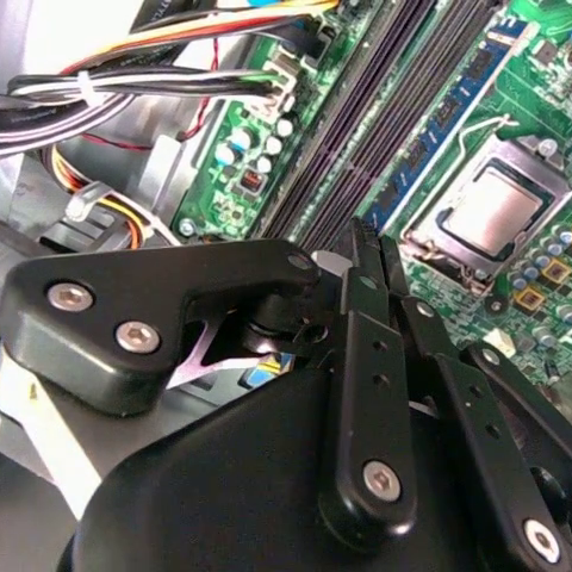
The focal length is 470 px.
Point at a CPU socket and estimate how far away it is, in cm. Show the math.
Pixel: (479, 217)
Edge pixels: (435, 266), (539, 155)
Size in the image = sqrt((539 - 435)**2 + (266 - 155)**2) = 152 px
Physical size ~ 6.5 cm
Distance = focal length * physical size / size in the image = 470 * 6.5 / 152 = 20.1 cm
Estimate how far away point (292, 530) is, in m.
0.06
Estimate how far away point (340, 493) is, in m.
0.06
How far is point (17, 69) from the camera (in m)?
0.20
